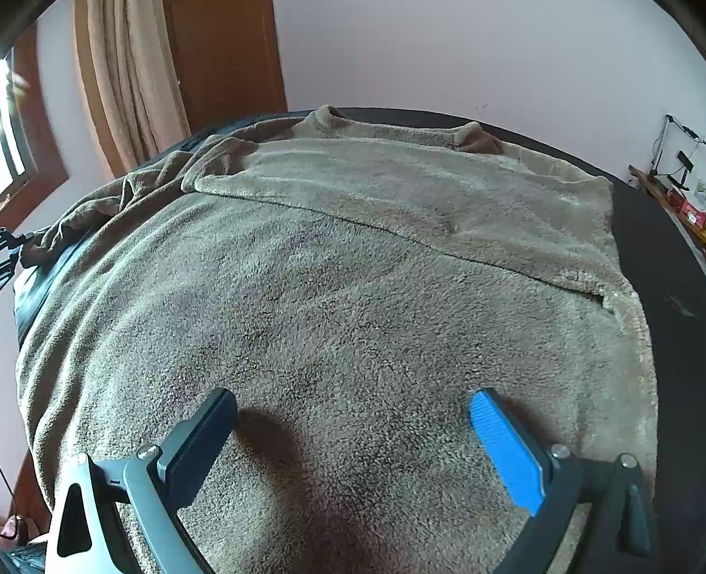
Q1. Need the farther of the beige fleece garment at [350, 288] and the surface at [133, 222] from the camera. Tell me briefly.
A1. The more distant is the surface at [133, 222].

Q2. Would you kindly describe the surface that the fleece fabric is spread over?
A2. The fleece fabric is spread over a dark surface that looks black on the right side.

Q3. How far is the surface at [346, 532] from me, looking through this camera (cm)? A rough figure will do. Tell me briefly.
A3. 8 cm from the camera.

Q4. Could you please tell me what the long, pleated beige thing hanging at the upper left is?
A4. A curtain.

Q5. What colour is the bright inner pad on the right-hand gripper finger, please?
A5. The pad on the right-hand gripper finger is bright blue.

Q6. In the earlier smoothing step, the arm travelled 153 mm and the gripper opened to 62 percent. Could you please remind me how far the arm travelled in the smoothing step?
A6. 153 mm.

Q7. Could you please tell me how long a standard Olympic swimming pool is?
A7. A standard Olympic swimming pool is 50 metres long.

